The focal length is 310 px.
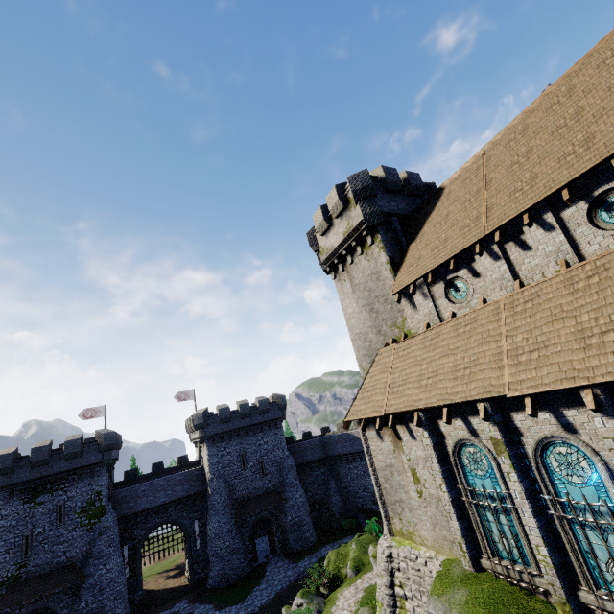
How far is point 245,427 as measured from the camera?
125 ft

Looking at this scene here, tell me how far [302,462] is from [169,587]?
19397 mm

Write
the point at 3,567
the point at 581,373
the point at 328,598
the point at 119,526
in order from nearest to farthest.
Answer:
the point at 581,373 < the point at 328,598 < the point at 3,567 < the point at 119,526

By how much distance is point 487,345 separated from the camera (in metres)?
10.9

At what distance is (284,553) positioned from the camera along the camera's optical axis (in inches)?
1378

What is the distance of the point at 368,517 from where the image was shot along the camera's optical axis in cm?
3706

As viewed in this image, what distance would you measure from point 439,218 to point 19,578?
143 feet

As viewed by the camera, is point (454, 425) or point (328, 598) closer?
point (454, 425)

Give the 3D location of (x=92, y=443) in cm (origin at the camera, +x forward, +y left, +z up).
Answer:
(3131, 2187, -1394)

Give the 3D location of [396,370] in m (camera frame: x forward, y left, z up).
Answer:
(15.02, -4.39, -3.12)

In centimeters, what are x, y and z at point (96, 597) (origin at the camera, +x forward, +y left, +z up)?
(2720, 1866, -2572)

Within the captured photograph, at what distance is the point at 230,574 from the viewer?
31.4 m

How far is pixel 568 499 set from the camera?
27.4 feet

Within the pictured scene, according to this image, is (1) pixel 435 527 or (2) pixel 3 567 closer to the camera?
(1) pixel 435 527

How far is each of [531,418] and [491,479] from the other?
2.89m

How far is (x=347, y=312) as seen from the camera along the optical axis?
73.3ft

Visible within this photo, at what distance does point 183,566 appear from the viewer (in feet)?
128

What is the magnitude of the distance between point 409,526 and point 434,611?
4126mm

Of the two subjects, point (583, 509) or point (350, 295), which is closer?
point (583, 509)

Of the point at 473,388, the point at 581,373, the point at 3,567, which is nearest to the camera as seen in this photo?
the point at 581,373

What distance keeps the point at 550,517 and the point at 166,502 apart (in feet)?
124

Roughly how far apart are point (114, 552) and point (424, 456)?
33245 mm

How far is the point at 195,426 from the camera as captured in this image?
3616 cm
